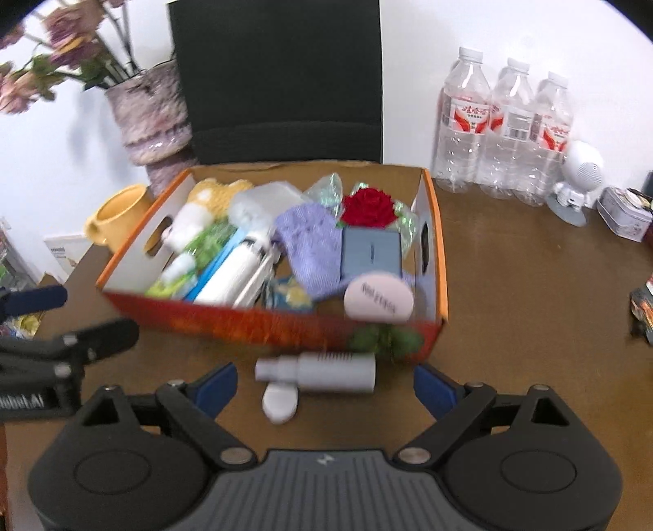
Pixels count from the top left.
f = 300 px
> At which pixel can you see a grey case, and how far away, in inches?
(369, 253), 10.9 in
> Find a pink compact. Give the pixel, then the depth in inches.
(378, 300), 9.2 in
